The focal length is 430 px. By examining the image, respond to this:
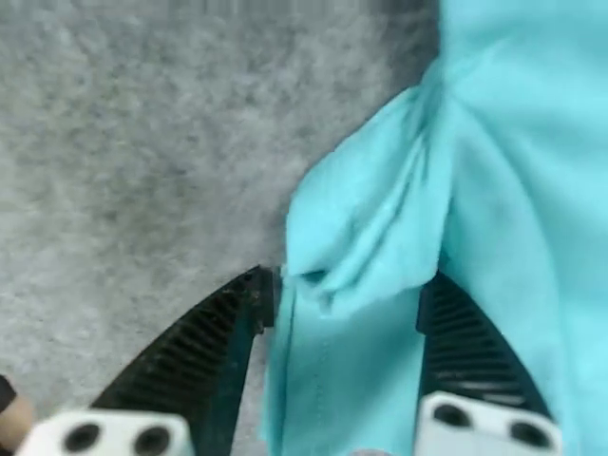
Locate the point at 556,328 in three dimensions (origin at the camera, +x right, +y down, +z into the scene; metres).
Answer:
(0.066, 0.028, 0.111)

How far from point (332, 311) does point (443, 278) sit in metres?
0.031

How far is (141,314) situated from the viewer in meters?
0.133

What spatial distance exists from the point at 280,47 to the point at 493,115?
5.0 cm

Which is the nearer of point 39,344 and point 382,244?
point 382,244

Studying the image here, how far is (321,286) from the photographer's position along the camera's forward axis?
0.384ft

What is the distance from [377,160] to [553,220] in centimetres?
4.5

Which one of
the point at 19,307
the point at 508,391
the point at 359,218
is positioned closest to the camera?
the point at 508,391

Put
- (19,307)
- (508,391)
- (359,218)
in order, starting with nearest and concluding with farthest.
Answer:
1. (508,391)
2. (359,218)
3. (19,307)

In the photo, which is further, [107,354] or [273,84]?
[107,354]

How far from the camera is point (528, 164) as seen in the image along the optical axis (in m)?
0.101

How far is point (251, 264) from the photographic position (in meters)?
0.122

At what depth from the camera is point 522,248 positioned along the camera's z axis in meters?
0.106

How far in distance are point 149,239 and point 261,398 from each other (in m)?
0.069

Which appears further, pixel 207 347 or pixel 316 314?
pixel 316 314

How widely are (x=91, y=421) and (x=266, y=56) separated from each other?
0.263 feet

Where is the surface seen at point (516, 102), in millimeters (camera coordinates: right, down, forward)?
(48, -26, 95)

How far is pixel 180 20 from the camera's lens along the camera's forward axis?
0.094 m

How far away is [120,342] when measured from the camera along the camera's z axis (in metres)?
0.139

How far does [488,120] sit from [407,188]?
2.3cm

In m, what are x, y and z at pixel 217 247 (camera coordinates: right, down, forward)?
(-0.023, 0.007, 0.121)

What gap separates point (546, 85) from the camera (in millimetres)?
93

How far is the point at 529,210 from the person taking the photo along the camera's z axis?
0.104m
